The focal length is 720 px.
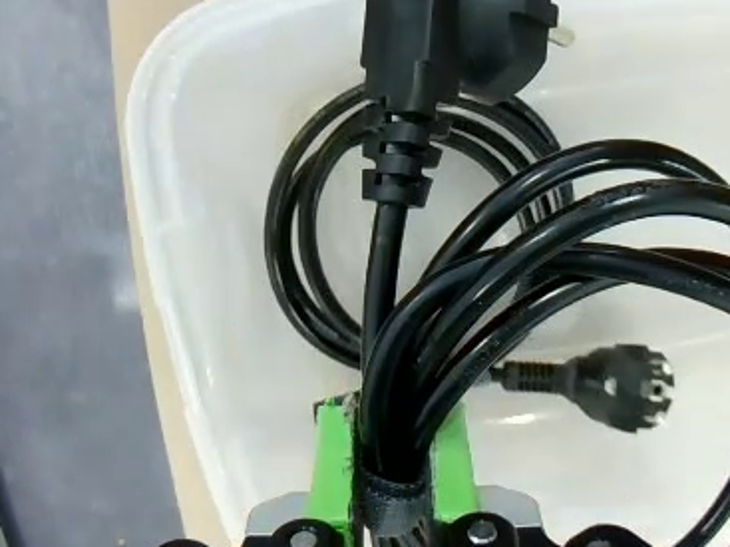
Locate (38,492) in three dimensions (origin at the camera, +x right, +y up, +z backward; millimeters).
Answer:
(-730, -487, -1451)

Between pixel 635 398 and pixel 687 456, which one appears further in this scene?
pixel 687 456

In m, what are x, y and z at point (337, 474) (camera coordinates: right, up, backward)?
(-0.005, -0.036, -0.126)

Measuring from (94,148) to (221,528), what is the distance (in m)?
1.036

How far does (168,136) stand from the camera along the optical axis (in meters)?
0.213

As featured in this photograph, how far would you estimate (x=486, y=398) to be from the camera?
33.7 cm

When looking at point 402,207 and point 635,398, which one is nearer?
point 402,207

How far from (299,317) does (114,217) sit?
3.532 ft

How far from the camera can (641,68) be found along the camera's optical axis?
0.281 metres

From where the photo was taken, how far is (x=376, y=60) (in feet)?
0.420

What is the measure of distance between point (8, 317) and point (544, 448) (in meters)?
1.299

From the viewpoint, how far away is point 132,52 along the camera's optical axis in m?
0.318

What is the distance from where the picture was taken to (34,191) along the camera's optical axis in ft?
4.205

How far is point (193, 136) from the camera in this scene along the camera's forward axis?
22.4cm

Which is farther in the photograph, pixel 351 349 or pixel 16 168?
pixel 16 168

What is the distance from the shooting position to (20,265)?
1322 millimetres

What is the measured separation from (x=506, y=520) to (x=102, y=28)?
1.291 m
